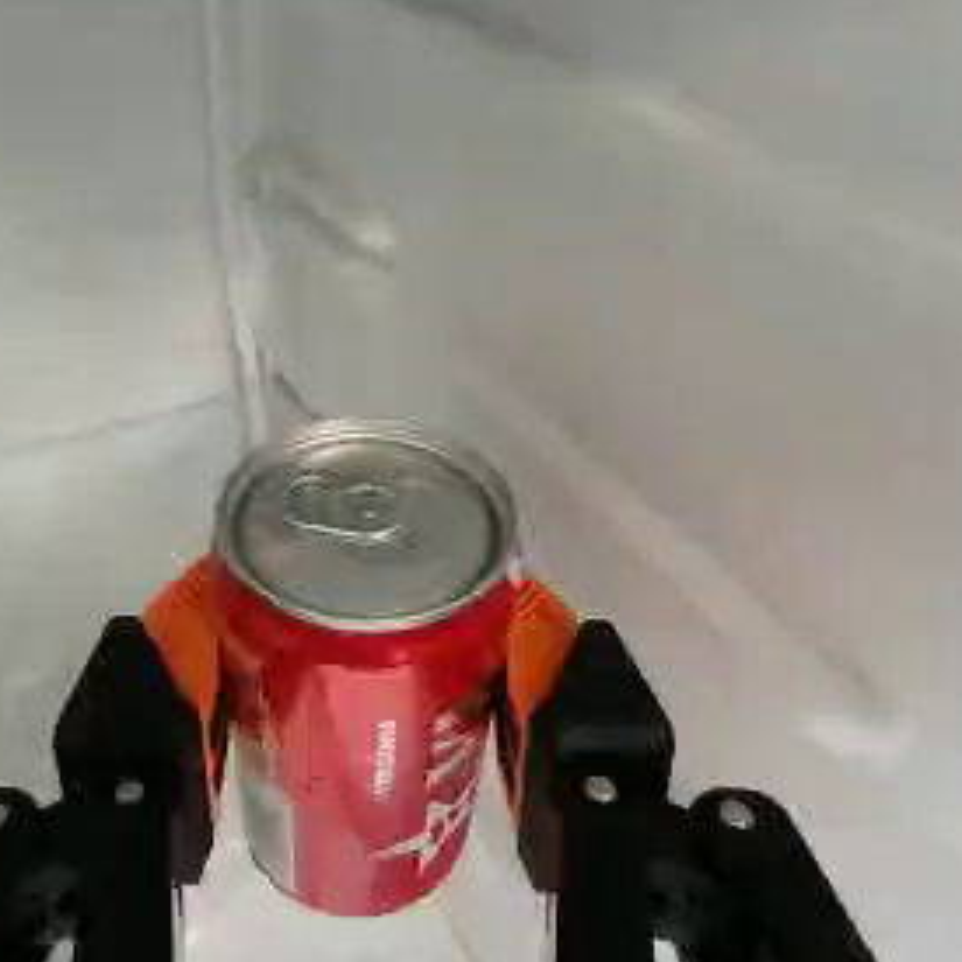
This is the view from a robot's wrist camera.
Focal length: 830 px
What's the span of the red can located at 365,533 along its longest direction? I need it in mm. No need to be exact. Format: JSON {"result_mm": 105}
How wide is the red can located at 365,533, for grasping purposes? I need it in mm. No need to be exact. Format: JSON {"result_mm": 46}
